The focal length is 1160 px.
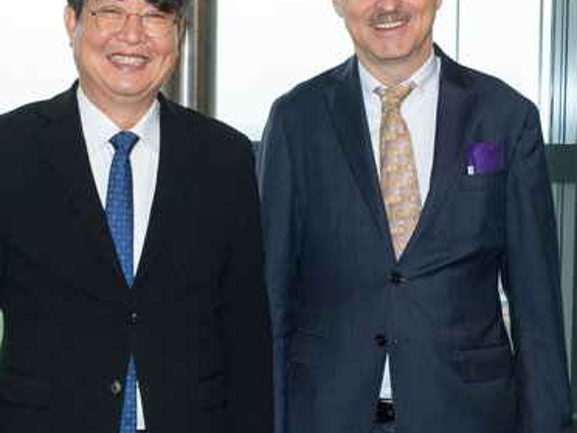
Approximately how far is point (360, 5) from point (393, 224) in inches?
17.1

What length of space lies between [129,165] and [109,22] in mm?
256

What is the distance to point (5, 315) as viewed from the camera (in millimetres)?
2048

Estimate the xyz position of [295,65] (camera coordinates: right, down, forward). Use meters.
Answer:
(0.02, -0.46, 3.56)

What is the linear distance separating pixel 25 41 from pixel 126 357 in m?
1.56

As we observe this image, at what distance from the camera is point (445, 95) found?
7.64 ft

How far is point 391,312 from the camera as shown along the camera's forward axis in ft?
7.33

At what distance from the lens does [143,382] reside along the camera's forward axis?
1989mm

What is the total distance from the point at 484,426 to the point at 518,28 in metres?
1.86

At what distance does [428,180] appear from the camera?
2302mm

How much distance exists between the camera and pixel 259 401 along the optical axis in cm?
213

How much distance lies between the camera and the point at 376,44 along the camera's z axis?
2269 mm

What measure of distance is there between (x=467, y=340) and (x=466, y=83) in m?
0.52

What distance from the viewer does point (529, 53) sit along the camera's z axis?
3804 mm

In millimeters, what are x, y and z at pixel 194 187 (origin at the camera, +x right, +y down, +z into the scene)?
(-171, -54, 2100)

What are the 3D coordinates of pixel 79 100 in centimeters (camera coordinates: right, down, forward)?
(-39, -22, 213)

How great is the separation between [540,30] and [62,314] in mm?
2322

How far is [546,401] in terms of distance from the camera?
90.0 inches
